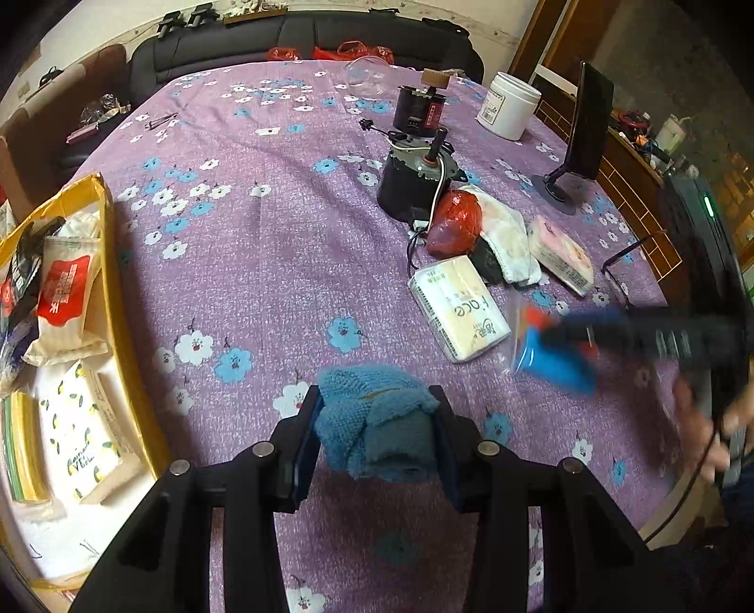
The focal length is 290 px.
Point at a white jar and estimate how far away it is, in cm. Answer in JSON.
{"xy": [509, 106], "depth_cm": 33.5}
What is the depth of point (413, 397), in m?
0.099
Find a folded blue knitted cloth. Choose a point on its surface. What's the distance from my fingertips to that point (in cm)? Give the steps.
Where the fingertips would meet: at (375, 392), depth ≈ 13.1 cm
Folded blue knitted cloth: at (377, 419), depth ≈ 9.3 cm
Ahead = object depth − fingertip depth = 9.3 − 13.1 = -3.8 cm
Right of the fingertips ≈ 0.1 cm
Down from the fingertips ≈ -0.1 cm
Straight-line distance = √(ahead² + right² + down²) = √((-3.8)² + 0.1² + (-0.1)²) = 3.8 cm
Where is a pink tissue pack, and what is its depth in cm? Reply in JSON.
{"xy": [560, 254], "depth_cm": 21.8}
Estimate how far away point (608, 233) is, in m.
0.331
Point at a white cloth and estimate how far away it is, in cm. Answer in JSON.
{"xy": [511, 235], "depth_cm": 21.2}
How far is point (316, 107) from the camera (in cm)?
31.7
